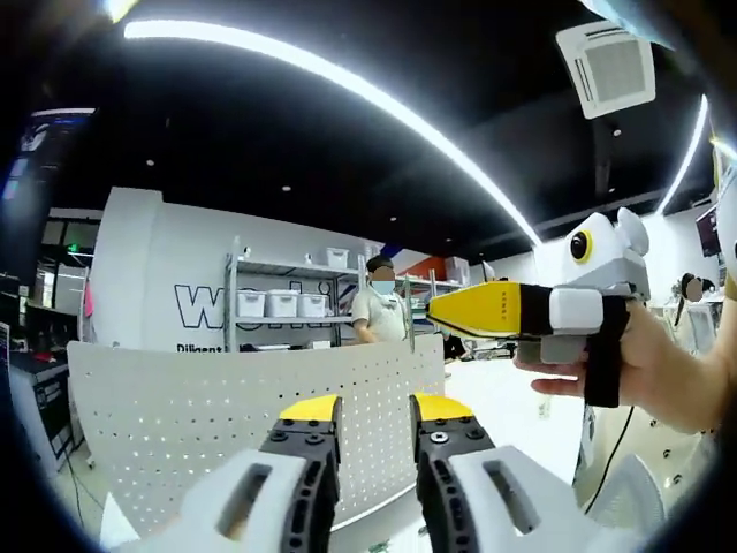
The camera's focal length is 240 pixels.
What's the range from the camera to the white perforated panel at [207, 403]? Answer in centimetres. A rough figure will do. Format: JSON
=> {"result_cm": 22}
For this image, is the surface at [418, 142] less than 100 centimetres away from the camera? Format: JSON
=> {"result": false}
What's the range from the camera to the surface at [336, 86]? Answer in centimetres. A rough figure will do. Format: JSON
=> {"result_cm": 133}
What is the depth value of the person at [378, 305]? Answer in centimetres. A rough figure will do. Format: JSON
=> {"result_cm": 183}
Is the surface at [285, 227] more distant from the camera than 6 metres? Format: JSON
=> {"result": false}
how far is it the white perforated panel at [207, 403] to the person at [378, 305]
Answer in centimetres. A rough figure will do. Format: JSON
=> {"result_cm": 163}
